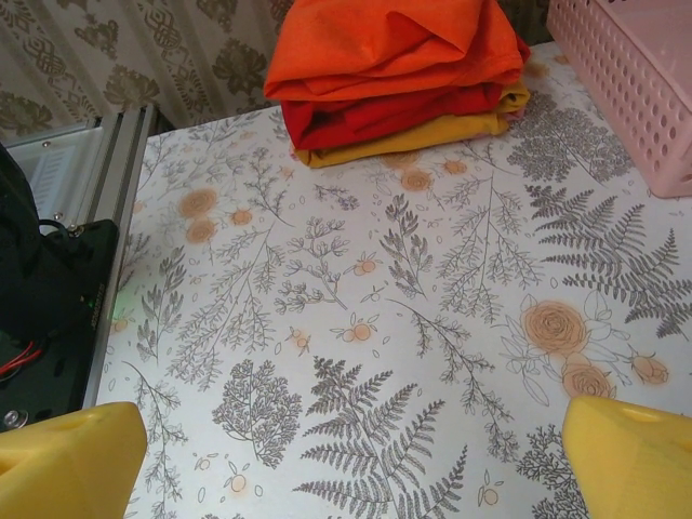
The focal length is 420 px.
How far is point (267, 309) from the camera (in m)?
0.322
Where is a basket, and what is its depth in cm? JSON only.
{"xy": [628, 48], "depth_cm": 34.5}
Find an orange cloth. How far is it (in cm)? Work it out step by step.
Location: (342, 49)
Endpoints: (276, 50), (518, 50)
Apparent span = 518 - 276 = 242 px
True span ≈ 19.7 cm
Depth = focal length × true span / apparent span = 420 × 19.7 / 242 = 34.2 cm
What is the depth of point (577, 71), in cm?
44.9
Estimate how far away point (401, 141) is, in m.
0.397
